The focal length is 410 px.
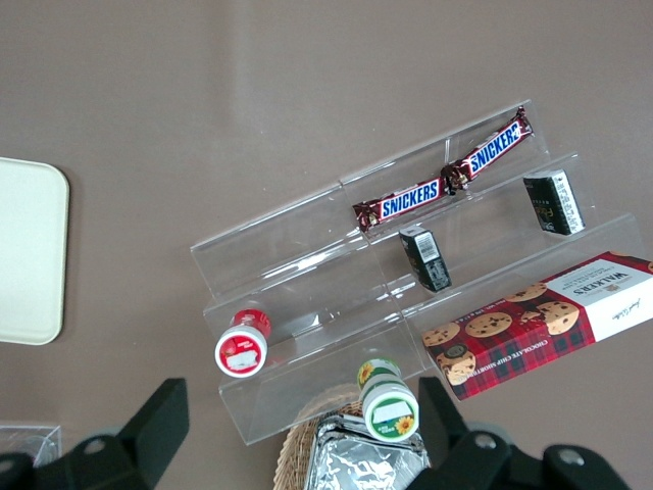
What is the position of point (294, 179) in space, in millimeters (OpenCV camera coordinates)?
(-54, -88, 568)

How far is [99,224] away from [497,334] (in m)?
0.521

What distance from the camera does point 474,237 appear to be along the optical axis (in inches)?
23.53

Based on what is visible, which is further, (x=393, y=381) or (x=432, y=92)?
(x=432, y=92)

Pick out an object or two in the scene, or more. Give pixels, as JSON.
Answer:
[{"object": "cream tray", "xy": [26, 250]}]

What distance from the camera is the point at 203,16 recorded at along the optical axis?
0.536 m

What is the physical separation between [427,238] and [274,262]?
0.744 ft

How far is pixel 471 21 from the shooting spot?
0.557 meters

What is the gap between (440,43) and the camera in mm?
557

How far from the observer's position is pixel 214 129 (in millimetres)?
555

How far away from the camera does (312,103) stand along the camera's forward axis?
1.827 ft

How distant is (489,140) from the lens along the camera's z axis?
0.516 meters

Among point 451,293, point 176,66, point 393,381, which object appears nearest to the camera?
point 393,381

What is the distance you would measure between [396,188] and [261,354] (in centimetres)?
30.6

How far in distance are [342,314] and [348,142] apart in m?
0.248

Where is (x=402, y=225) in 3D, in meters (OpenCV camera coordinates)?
(0.097, -0.023, 0.562)

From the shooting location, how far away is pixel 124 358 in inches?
23.11

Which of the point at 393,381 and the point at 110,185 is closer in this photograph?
the point at 393,381
